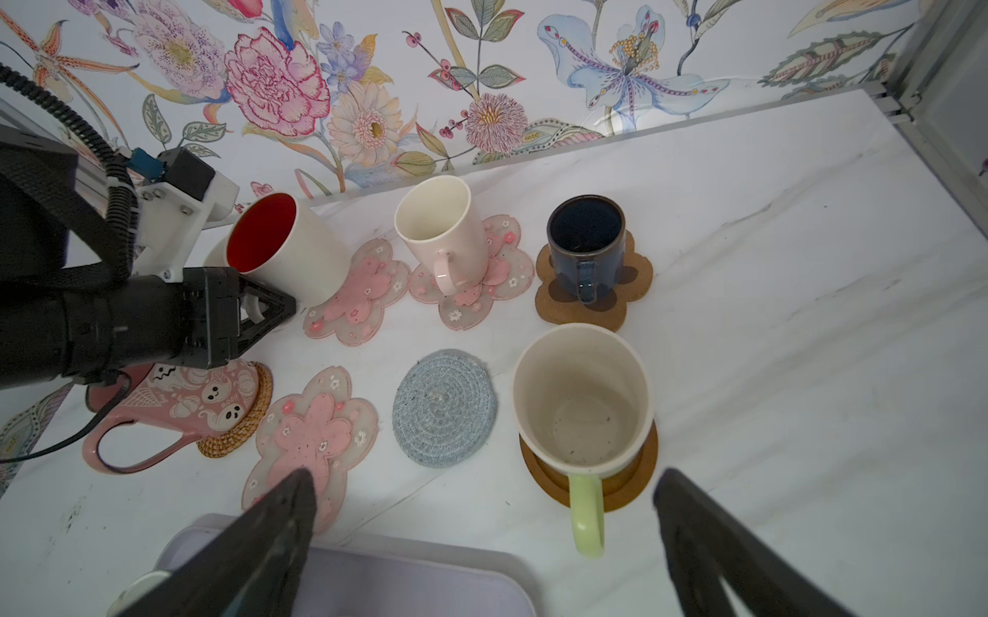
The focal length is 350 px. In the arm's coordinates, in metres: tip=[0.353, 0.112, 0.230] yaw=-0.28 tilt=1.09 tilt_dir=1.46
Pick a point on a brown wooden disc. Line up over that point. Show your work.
Brown wooden disc: pixel (636, 481)
Where the gripper would land: (563, 522)
Error right in the picture ≈ 0.058 m
Error up in the picture ≈ 0.023 m
Picture right, in the arm's axes = (cos(yaw), sin(yaw)) = (cos(-0.28), sin(-0.28)) = (0.961, -0.276)
Picture up, in the arm's axes = (-sin(yaw), cos(yaw)) = (0.276, 0.961)
Move = error right * picture right + error up * picture up = 0.058 * (0.961, -0.276) + 0.023 * (0.276, 0.961) = (0.062, 0.006) m
Goal = tip + move = (0.353, 0.112) + (0.062, 0.006) = (0.415, 0.118) m
Distance to move = sqrt(0.062^2 + 0.006^2) = 0.062 m
Lined up to begin with (within 0.02 m)? 0.062 >= 0.02, so no
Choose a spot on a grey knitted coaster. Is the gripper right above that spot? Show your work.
Grey knitted coaster: pixel (444, 406)
Where the gripper would land: (563, 522)
Error right in the picture ≈ -0.101 m
Error up in the picture ≈ 0.092 m
Picture right, in the arm's axes = (cos(yaw), sin(yaw)) = (cos(-0.28), sin(-0.28)) = (0.961, -0.276)
Picture up, in the arm's axes = (-sin(yaw), cos(yaw)) = (0.276, 0.961)
Move = error right * picture right + error up * picture up = -0.101 * (0.961, -0.276) + 0.092 * (0.276, 0.961) = (-0.072, 0.116) m
Goal = tip + move = (0.353, 0.112) + (-0.072, 0.116) = (0.281, 0.228) m
Distance to move = sqrt((-0.072)^2 + 0.116^2) = 0.137 m
Lined up (within 0.02 m)? 0.137 >= 0.02, so no
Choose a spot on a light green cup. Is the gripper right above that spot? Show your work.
Light green cup: pixel (583, 400)
Where the gripper would land: (563, 522)
Error right in the picture ≈ 0.030 m
Error up in the picture ≈ 0.081 m
Picture right, in the arm's axes = (cos(yaw), sin(yaw)) = (cos(-0.28), sin(-0.28)) = (0.961, -0.276)
Picture up, in the arm's axes = (-sin(yaw), cos(yaw)) = (0.276, 0.961)
Move = error right * picture right + error up * picture up = 0.030 * (0.961, -0.276) + 0.081 * (0.276, 0.961) = (0.051, 0.070) m
Goal = tip + move = (0.353, 0.112) + (0.051, 0.070) = (0.404, 0.182) m
Distance to move = sqrt(0.051^2 + 0.070^2) = 0.087 m
Lined up (within 0.02 m)? 0.087 >= 0.02, so no
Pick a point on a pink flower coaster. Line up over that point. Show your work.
Pink flower coaster: pixel (358, 298)
Where the gripper would land: (563, 522)
Error right in the picture ≈ -0.231 m
Error up in the picture ≈ 0.236 m
Picture right, in the arm's axes = (cos(yaw), sin(yaw)) = (cos(-0.28), sin(-0.28)) = (0.961, -0.276)
Picture up, in the arm's axes = (-sin(yaw), cos(yaw)) = (0.276, 0.961)
Move = error right * picture right + error up * picture up = -0.231 * (0.961, -0.276) + 0.236 * (0.276, 0.961) = (-0.157, 0.291) m
Goal = tip + move = (0.353, 0.112) + (-0.157, 0.291) = (0.196, 0.403) m
Distance to move = sqrt((-0.157)^2 + 0.291^2) = 0.331 m
Lined up to begin with (within 0.02 m)? 0.331 >= 0.02, so no
